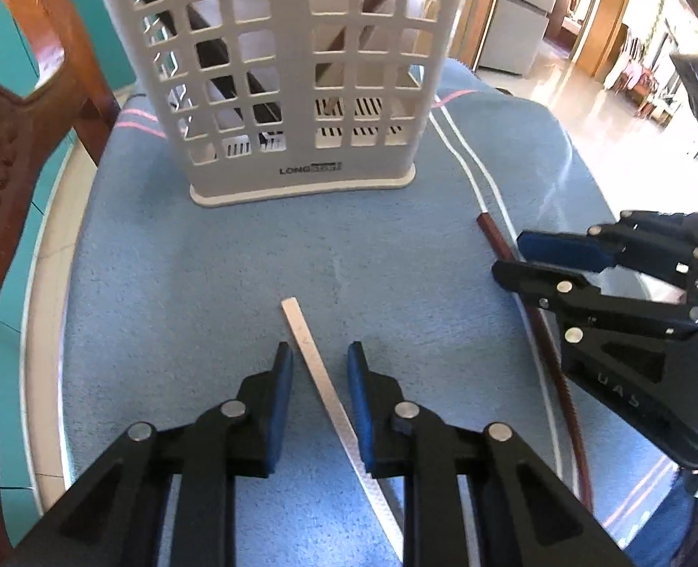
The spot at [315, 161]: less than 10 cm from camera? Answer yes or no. no
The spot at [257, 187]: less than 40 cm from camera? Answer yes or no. yes
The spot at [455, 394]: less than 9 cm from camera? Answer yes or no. no
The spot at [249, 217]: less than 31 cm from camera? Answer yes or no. yes
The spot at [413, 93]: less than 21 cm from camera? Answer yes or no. yes
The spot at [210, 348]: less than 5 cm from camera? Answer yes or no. no
